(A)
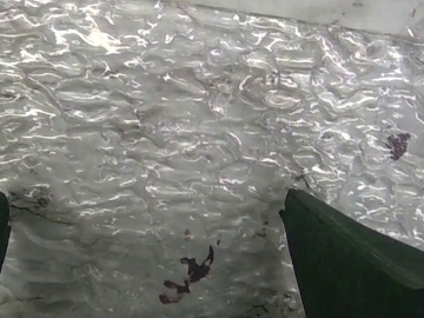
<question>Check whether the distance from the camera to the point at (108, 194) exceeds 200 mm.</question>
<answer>No.</answer>
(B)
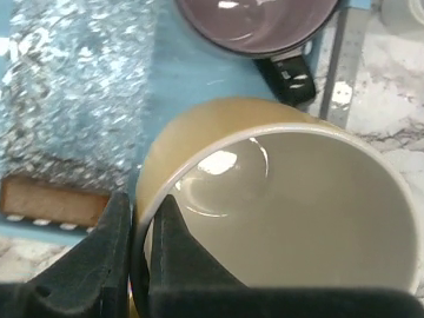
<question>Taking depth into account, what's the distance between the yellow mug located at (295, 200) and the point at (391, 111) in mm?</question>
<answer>171 mm.</answer>
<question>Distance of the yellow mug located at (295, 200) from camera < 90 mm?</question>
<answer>No.</answer>
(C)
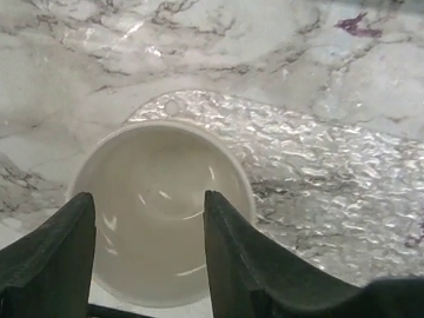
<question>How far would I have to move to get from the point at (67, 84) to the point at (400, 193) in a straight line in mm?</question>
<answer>223 mm.</answer>
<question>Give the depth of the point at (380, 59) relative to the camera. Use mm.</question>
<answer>291 mm.</answer>
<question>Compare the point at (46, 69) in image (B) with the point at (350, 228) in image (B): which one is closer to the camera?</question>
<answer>The point at (350, 228) in image (B).</answer>
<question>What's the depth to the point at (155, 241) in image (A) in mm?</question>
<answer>156 mm.</answer>
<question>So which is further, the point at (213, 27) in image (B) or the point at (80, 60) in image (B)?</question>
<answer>The point at (213, 27) in image (B).</answer>
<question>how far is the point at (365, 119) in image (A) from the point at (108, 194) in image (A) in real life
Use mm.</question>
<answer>89 mm.</answer>
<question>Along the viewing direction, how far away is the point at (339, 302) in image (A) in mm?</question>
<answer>109 mm.</answer>
